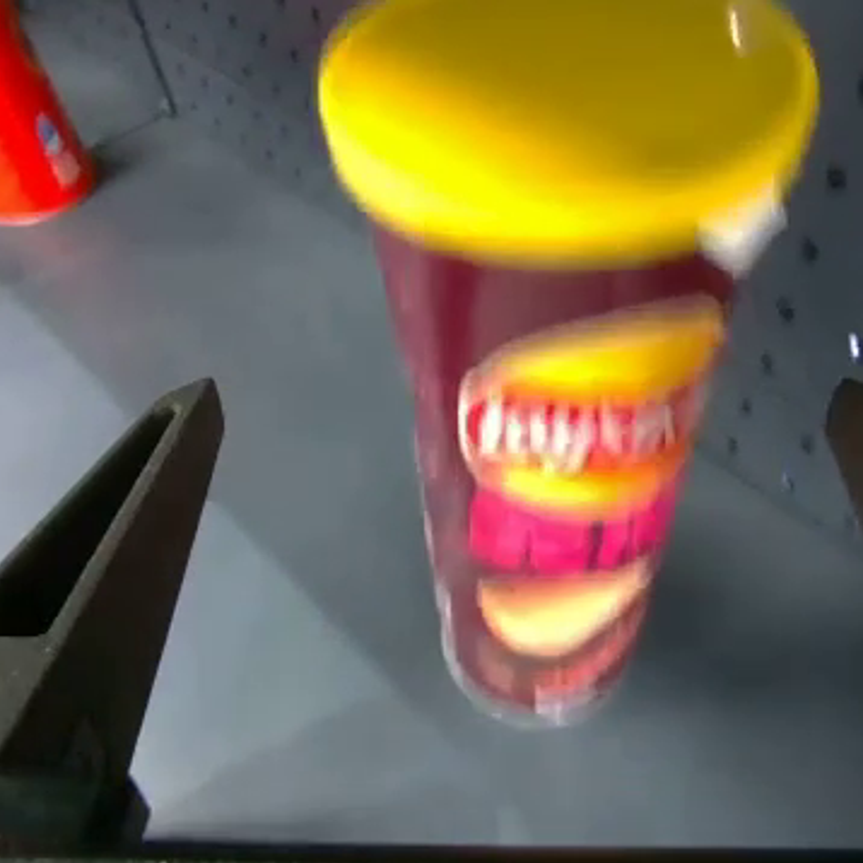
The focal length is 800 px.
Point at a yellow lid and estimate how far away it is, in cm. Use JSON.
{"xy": [555, 128], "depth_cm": 11.0}
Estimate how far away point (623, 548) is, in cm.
17.4
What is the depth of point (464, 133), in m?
0.111
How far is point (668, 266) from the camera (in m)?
0.107
